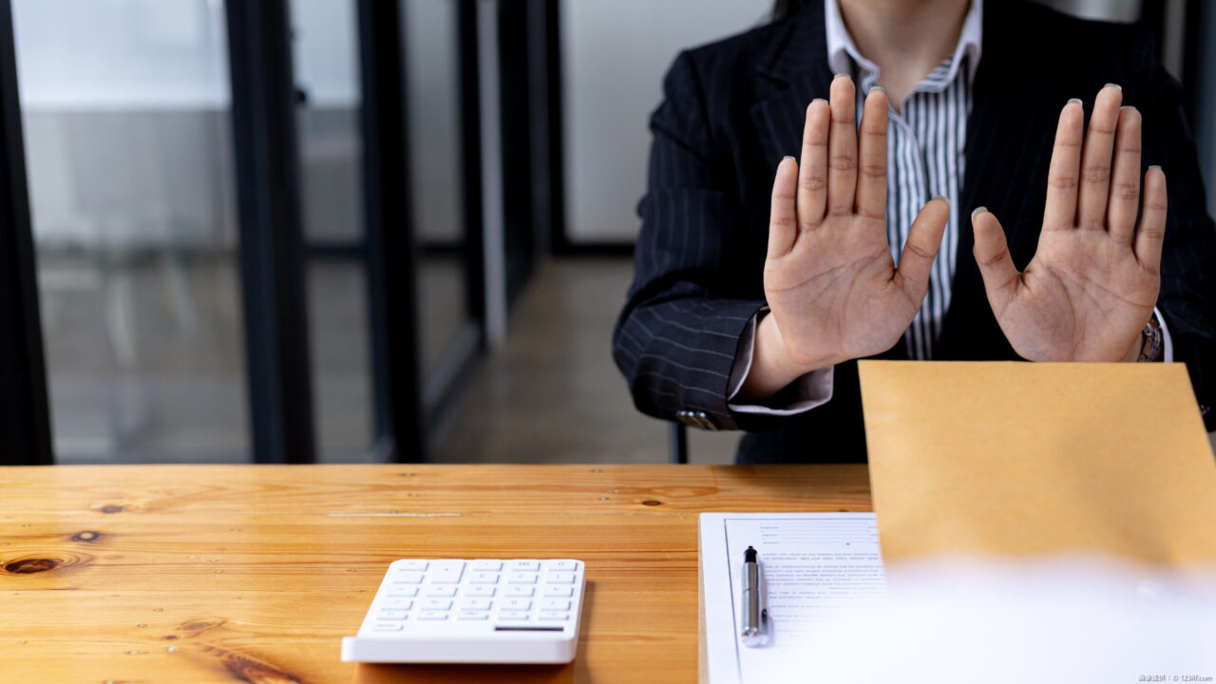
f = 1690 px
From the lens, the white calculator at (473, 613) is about 111.2 cm away.
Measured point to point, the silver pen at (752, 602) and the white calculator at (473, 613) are 18.4 cm apart.
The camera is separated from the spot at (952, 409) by 100.4 cm.
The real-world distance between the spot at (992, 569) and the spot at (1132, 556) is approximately 8.1 cm.
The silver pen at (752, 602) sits 109.9 cm from the camera.
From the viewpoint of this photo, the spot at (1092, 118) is 116.2 cm away.
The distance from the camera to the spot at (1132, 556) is 96.0 cm.
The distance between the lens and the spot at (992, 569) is 95.6 cm.
